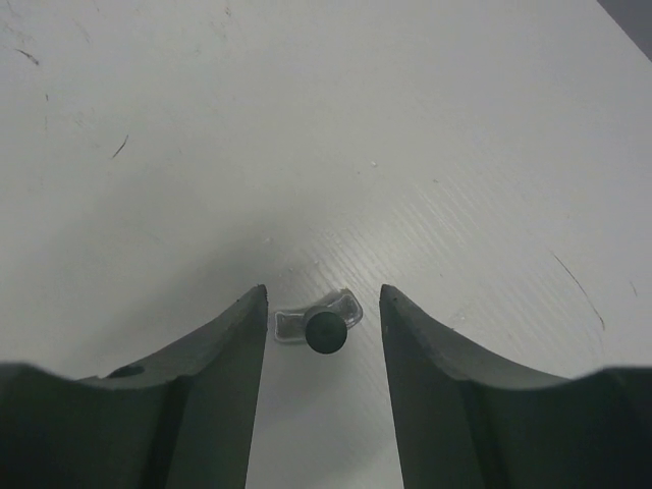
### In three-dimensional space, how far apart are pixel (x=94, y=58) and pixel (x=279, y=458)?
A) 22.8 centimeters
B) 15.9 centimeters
A

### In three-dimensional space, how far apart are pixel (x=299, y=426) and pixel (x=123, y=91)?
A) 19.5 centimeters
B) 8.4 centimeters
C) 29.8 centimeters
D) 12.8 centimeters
A

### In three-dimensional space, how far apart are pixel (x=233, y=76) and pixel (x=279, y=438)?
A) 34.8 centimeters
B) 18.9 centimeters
B

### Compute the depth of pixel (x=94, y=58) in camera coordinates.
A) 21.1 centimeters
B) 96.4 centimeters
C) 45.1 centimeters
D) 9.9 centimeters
A

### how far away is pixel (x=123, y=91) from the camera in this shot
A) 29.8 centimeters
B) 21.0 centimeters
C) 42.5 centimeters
B

